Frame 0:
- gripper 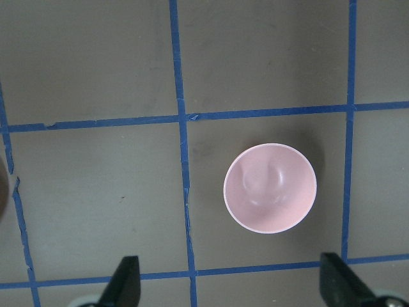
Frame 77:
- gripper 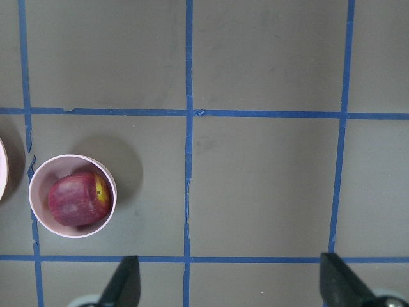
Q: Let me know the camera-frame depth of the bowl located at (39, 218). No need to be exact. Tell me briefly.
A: About 41 centimeters.
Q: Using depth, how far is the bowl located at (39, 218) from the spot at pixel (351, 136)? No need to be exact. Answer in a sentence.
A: I'd say 47 centimeters.
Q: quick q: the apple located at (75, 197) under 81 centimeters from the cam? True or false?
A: true
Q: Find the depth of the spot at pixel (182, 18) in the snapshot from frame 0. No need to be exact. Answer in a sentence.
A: It's about 38 centimeters away.
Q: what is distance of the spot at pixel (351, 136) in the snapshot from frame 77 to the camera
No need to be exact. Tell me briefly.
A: Looks like 46 centimeters.
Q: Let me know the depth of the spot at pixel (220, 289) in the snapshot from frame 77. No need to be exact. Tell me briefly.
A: About 49 centimeters.
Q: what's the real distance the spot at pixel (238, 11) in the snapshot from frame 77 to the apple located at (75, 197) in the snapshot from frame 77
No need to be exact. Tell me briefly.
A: Just about 34 centimeters.
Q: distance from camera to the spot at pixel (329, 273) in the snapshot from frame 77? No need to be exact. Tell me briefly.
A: 13 centimeters, roughly.
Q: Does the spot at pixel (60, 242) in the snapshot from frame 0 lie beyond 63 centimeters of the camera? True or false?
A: false
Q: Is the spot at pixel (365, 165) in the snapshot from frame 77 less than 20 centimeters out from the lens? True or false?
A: false
